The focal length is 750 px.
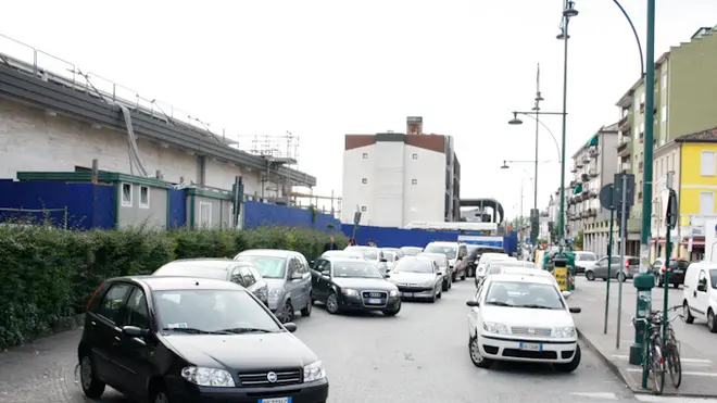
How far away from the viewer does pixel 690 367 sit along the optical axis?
12.3 meters

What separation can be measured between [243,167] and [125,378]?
38.6 metres

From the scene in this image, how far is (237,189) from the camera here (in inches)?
968

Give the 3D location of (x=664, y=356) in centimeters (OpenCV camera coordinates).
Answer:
(420, 213, 1028)

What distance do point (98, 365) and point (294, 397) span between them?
2767mm

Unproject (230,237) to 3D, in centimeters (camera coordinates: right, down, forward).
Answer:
(-405, 114, 2372)

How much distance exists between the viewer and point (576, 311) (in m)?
13.2

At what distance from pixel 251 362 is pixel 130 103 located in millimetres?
26161

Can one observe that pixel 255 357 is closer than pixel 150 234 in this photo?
Yes

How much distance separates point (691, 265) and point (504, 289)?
29.2 feet

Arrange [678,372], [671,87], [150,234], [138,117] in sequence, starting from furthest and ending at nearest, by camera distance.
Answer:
1. [671,87]
2. [138,117]
3. [150,234]
4. [678,372]

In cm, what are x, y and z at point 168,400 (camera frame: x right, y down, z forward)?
(-175, 183, 689)

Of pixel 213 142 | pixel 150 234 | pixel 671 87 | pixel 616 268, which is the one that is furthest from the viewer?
pixel 671 87

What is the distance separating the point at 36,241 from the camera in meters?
12.0

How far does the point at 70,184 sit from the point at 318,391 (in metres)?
16.6

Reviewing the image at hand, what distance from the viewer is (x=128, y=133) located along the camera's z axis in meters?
28.2

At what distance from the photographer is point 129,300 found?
824 centimetres

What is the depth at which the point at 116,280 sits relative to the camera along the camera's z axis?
8.76m

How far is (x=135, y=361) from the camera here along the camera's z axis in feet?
24.7

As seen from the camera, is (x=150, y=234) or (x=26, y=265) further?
(x=150, y=234)

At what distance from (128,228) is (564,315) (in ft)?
31.4

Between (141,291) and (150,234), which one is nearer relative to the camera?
(141,291)

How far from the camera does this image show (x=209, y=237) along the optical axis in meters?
21.7
